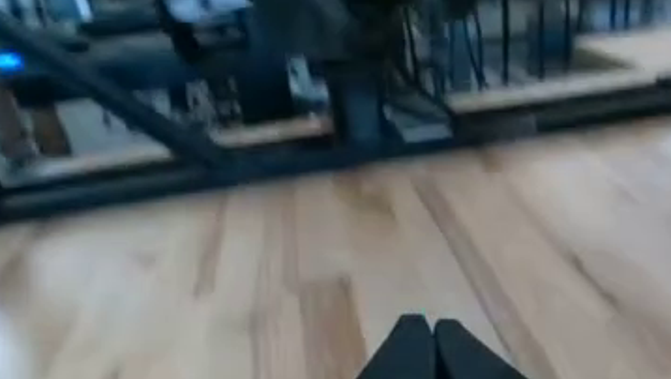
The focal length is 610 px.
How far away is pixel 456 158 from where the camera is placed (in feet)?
1.806

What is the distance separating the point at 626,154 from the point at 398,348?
47.8 cm

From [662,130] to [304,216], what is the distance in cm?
33.7

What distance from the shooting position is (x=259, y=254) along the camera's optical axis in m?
0.434

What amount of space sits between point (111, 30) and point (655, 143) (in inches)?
30.93

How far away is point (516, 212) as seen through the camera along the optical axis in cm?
43.3

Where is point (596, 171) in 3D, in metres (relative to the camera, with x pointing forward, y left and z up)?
(0.481, -0.212, 0.014)

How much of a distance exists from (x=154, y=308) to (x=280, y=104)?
512 mm

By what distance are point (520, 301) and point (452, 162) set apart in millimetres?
225

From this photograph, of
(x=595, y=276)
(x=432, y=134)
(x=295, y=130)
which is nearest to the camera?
(x=595, y=276)

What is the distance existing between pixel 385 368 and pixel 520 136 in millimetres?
522

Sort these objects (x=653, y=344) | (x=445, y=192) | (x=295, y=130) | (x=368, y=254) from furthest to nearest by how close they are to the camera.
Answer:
(x=295, y=130) → (x=445, y=192) → (x=368, y=254) → (x=653, y=344)

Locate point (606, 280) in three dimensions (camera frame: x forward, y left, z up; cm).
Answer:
(33.9, -15.8, -5.3)

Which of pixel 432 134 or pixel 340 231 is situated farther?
pixel 432 134

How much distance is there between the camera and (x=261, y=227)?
474 mm

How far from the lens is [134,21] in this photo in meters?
0.969

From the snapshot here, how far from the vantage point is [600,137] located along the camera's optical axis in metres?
0.543

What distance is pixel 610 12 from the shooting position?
2575mm

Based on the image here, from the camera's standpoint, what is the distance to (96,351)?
1.158 feet

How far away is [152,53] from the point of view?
2.690ft

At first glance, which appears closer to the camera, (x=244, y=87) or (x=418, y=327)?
(x=418, y=327)

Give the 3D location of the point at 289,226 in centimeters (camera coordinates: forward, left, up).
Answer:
(47.0, 3.4, -2.9)

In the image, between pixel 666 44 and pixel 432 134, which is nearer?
pixel 432 134
